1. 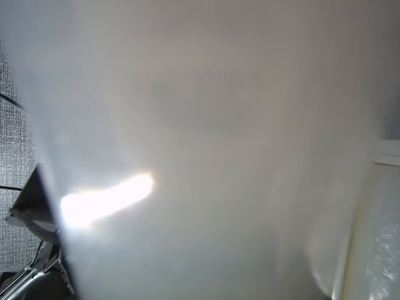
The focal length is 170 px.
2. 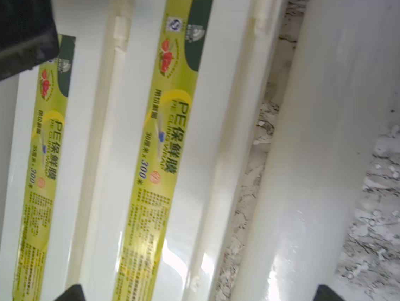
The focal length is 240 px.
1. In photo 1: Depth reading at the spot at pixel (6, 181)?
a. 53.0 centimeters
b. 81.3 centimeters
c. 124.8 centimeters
a.
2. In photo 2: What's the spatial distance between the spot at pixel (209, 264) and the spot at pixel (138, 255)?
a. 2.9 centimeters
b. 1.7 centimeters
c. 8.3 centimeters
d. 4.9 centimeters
d.
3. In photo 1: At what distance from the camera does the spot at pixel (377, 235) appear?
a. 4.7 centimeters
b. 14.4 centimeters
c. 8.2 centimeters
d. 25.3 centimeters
b.
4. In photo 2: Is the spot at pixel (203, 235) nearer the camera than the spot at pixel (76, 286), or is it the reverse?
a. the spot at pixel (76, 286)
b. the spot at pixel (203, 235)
a.
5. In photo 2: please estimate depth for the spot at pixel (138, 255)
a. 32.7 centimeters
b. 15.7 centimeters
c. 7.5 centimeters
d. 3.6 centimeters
b.
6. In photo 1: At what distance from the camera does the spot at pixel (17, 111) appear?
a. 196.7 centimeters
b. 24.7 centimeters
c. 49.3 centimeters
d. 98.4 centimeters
c.
